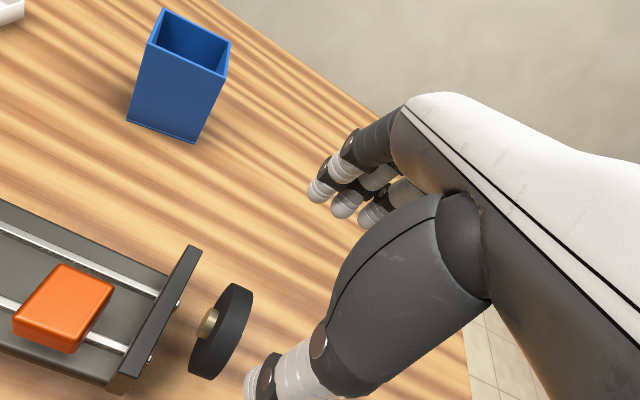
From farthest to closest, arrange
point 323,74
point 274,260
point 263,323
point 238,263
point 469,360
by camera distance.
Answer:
1. point 323,74
2. point 469,360
3. point 274,260
4. point 238,263
5. point 263,323

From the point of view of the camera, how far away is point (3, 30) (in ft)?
1.604

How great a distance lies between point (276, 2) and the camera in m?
2.252

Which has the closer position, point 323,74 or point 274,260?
point 274,260

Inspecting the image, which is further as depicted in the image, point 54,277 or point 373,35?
point 373,35

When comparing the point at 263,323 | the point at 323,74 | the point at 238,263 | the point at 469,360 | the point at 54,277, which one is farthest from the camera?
the point at 323,74

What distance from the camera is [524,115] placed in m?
2.486

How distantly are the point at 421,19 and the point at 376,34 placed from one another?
282mm

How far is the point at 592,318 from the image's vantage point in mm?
65

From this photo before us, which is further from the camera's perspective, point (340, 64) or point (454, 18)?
point (340, 64)

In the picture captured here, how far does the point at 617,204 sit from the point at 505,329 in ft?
8.349

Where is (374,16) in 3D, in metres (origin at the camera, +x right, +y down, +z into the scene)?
(0.339, -1.141, 2.217)

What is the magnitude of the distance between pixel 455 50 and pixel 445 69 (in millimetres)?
129

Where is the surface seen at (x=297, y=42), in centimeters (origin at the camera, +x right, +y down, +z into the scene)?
(-15.1, -105.9, 239.7)

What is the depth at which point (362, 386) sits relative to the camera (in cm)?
12.6

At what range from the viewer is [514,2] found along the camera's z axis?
2.054 metres

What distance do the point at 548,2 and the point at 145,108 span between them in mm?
2390

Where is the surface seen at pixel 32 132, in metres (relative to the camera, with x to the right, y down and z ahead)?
(-0.346, -0.081, 0.428)

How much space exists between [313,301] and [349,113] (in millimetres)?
553

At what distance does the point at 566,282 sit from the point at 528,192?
2.3cm

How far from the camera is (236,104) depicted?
2.227 feet

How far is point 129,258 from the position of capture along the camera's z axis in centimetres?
38.8

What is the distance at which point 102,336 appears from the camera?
0.327m
